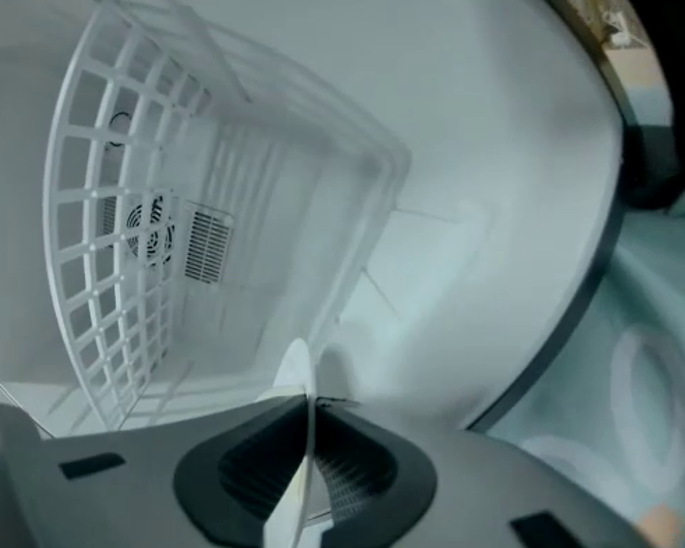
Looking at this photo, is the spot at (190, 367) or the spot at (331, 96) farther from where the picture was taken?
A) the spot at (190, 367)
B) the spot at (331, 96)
A
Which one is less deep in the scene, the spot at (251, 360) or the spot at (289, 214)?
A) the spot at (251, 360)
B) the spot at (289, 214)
B
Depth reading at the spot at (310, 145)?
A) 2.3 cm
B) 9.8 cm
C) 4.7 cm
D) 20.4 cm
D
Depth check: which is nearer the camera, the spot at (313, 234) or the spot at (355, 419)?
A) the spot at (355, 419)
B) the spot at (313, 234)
A
